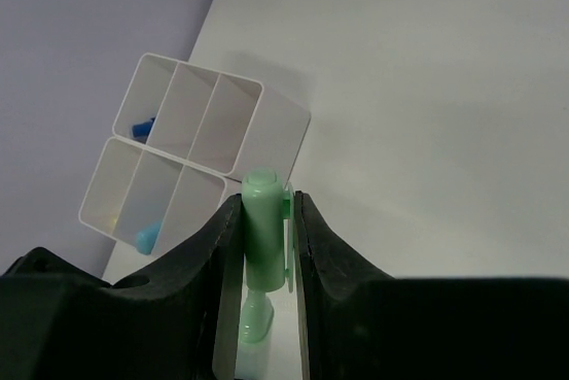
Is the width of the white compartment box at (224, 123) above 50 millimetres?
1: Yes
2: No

1

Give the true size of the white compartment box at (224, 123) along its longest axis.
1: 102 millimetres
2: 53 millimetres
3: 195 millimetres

3

